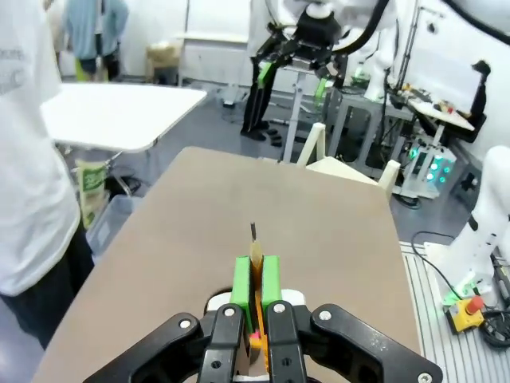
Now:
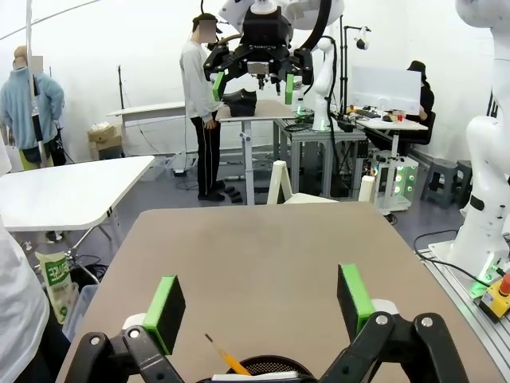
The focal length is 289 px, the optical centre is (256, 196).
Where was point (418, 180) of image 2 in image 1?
[453, 174]
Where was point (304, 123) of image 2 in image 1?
[358, 87]
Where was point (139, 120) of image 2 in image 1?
[200, 47]
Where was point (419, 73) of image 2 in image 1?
[480, 75]
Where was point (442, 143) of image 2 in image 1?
[486, 146]
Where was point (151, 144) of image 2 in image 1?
[206, 70]
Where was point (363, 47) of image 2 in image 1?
[433, 31]
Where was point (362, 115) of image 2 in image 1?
[416, 95]
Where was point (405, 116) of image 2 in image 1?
[455, 110]
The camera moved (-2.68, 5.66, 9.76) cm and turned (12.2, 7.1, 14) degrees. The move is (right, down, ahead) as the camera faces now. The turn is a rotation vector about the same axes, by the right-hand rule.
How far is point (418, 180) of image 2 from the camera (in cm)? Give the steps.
Match in image 1: (453, 174)
Lens distortion: too large to triangulate
Depth by eye ≈ 324.1 cm
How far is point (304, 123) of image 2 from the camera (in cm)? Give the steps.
Match in image 1: (358, 87)
Lens distortion: too large to triangulate
Depth by eye ≈ 257.5 cm
